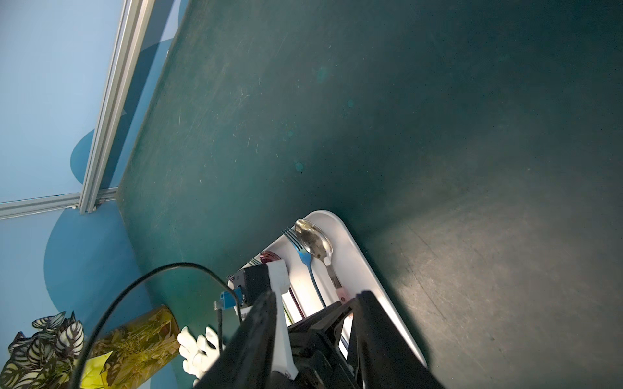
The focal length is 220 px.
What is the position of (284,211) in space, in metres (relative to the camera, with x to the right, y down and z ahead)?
(-0.041, 0.036, 0.337)

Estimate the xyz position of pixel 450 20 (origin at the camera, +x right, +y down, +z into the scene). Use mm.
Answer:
(125, -138, 195)

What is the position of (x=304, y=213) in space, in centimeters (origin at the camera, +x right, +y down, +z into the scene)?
(-0.8, 3.7, 31.5)

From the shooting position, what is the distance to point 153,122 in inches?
21.65

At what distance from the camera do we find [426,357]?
0.243m

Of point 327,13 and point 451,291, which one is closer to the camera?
point 451,291

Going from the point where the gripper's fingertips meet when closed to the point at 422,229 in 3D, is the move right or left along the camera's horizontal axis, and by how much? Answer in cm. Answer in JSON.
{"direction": "right", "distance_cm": 11.2}

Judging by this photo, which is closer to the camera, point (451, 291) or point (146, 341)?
point (451, 291)

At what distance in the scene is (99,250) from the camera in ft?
2.430

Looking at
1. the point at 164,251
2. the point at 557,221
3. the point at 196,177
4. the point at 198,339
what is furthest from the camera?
the point at 164,251

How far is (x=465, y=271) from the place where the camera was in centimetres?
21.2

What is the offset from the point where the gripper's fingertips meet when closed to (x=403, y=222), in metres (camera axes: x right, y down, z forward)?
(0.096, -0.014, 0.145)

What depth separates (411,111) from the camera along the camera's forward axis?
0.221m

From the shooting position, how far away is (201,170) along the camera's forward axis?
45.3cm

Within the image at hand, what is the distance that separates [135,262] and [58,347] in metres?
0.364

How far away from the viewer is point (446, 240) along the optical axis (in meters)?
0.218

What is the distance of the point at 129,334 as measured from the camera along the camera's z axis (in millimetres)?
565

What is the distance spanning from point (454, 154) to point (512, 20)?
0.339 ft

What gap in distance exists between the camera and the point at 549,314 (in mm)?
182

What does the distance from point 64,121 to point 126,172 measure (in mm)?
210

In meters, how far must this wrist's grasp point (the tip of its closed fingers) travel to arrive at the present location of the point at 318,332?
0.119

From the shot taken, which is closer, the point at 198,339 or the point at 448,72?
the point at 448,72

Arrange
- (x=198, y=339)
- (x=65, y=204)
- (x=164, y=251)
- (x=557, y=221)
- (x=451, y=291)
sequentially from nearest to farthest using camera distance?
1. (x=557, y=221)
2. (x=451, y=291)
3. (x=198, y=339)
4. (x=164, y=251)
5. (x=65, y=204)

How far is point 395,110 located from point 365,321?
0.204 metres

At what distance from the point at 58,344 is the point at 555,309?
0.793m

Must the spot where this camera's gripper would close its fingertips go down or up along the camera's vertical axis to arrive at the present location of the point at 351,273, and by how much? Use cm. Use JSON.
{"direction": "down", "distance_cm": 5.3}

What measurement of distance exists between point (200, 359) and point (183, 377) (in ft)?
0.769
